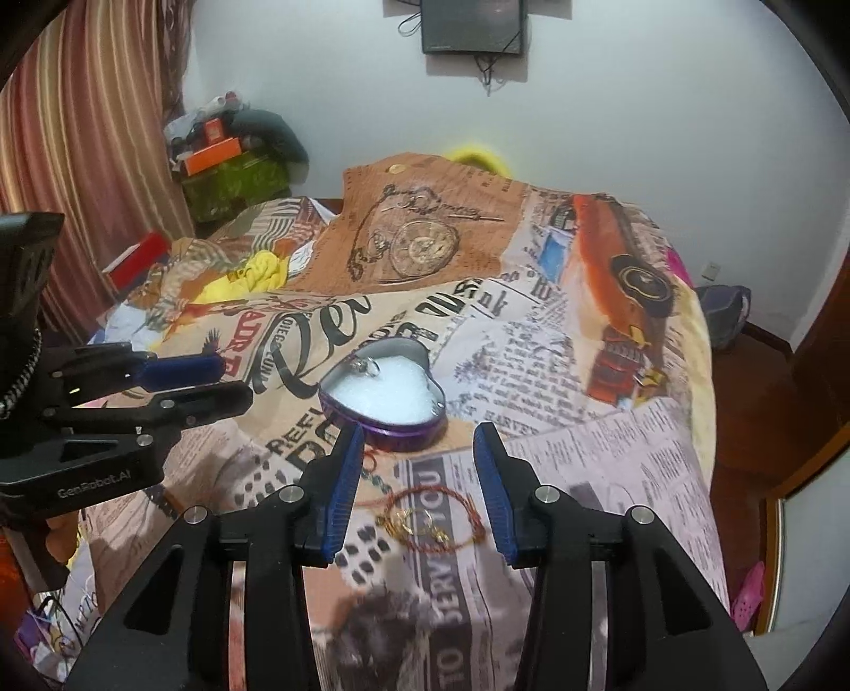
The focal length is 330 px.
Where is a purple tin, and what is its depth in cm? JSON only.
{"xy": [382, 435], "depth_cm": 23.3}
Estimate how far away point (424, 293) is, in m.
0.391
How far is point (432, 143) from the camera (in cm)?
123.0
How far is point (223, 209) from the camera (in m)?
1.313
